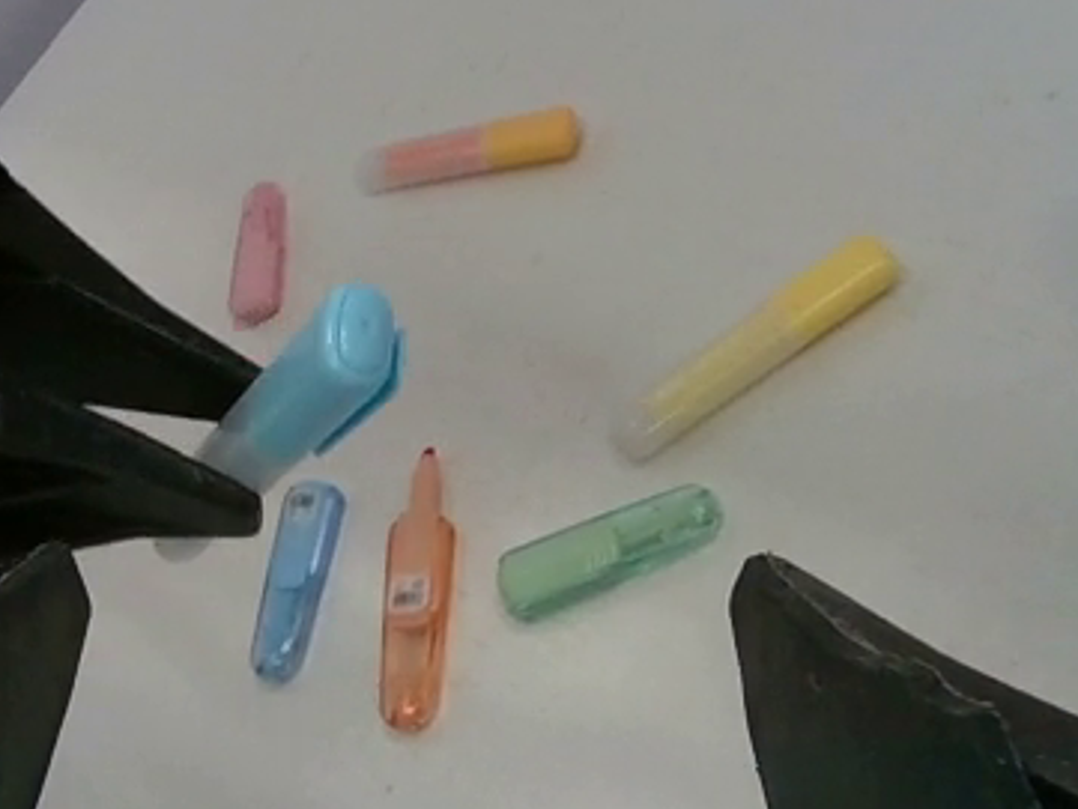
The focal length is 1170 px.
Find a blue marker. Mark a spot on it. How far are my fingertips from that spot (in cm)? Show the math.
Where the fingertips would meet: at (408, 574), depth ≈ 14.9 cm
Blue marker: at (315, 503), depth ≈ 49.8 cm
Ahead = object depth - fingertip depth = 49.8 - 14.9 = 34.9 cm
Right of the fingertips ≈ -5.4 cm
Down from the fingertips ≈ 0.8 cm
Straight-line distance = √(ahead² + right² + down²) = √(34.9² + (-5.4)² + 0.8²) = 35.3 cm
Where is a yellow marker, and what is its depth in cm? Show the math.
Pixel: (810, 305)
Edges: (615, 443), (889, 251)
Apparent size = √((889 - 615)² + (443 - 251)²) = 335 px
True size ≈ 12.1 cm
Depth = focal length · true size / apparent size = 1170 · 12.1 / 335 = 42.3 cm
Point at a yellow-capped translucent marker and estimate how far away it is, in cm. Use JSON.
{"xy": [547, 135], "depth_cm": 52.6}
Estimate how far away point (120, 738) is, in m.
0.51
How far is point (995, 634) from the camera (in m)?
0.36
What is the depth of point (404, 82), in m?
0.61
